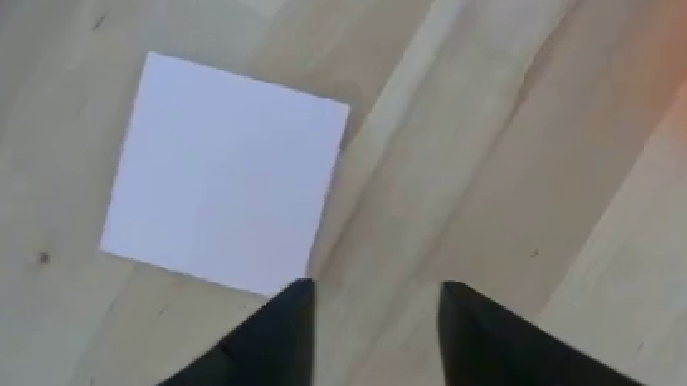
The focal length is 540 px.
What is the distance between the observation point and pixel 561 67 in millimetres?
203

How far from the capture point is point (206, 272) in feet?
0.662

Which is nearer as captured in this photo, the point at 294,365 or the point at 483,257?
the point at 294,365

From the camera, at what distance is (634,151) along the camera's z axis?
7.98 inches

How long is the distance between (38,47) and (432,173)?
0.157m

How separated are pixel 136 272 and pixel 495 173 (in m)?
0.141

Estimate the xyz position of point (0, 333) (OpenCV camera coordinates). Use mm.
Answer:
(-134, 55, 203)

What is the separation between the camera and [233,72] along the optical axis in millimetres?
203

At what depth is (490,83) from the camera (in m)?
0.203

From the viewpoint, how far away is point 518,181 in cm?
20.3

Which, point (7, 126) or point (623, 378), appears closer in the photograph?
point (623, 378)

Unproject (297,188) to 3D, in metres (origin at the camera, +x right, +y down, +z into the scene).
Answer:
(-0.017, -0.002, 0.201)

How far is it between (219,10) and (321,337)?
0.129 metres

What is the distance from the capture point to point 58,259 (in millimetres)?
203

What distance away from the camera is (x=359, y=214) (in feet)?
0.666

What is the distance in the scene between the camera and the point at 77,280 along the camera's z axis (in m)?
0.203

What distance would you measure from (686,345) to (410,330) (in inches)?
4.11

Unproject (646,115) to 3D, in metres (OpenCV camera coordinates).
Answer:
(0.113, -0.029, 0.203)

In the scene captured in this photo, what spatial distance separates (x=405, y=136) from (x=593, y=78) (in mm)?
73

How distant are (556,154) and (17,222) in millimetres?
207

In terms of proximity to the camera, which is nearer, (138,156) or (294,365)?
(294,365)
